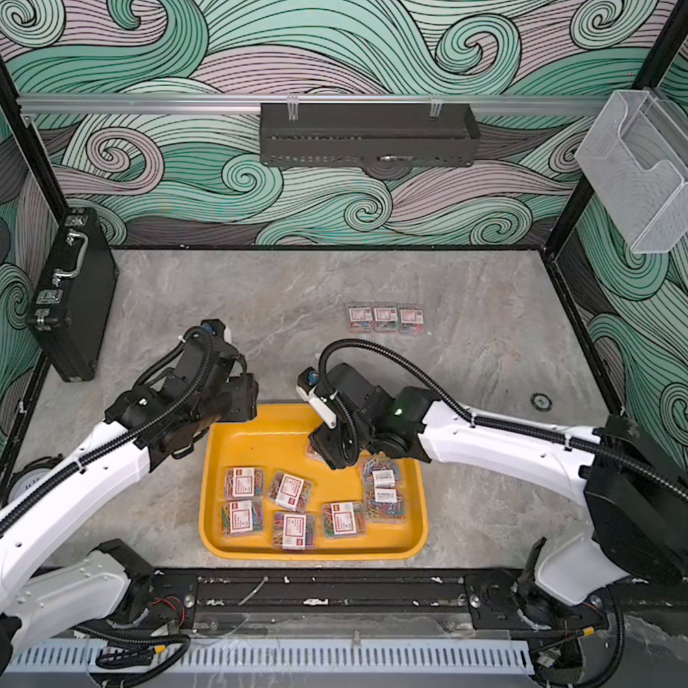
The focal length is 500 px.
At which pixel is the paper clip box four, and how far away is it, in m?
(242, 484), 0.840 m
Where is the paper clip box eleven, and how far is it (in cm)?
(360, 318), 106.7 cm
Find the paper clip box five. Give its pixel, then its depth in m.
(288, 490), 0.831 m
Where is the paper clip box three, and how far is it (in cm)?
(386, 318), 107.4 cm
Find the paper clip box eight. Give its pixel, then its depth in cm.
(345, 519), 80.4 cm
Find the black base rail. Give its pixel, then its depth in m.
(183, 602), 0.739 m
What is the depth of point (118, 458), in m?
0.499
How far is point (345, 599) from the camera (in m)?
0.757
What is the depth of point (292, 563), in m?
0.790
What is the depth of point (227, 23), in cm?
87.7
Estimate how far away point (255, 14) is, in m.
0.866
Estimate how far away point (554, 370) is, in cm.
101.1
